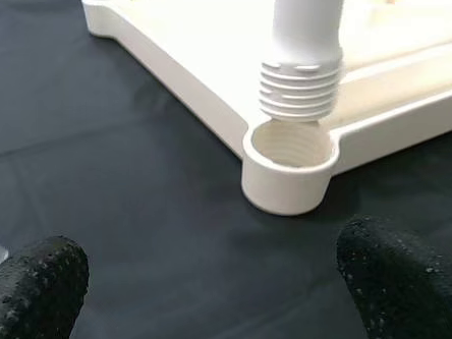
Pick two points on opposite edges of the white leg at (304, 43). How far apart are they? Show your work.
Actual size ~ 3.5 cm
Endpoints: (272, 41), (340, 46)
Size in the image = sqrt((340 - 272)**2 + (46 - 41)**2) = 68 px
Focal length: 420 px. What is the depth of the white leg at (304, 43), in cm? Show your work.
Depth = focal length * actual size / size in the image = 420 * 3.5 / 68 = 21.6 cm
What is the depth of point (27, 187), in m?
0.263
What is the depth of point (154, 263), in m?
0.216
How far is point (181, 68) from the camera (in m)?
0.323
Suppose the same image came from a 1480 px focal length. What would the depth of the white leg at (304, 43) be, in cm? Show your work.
Depth = focal length * actual size / size in the image = 1480 * 3.5 / 68 = 76.2 cm
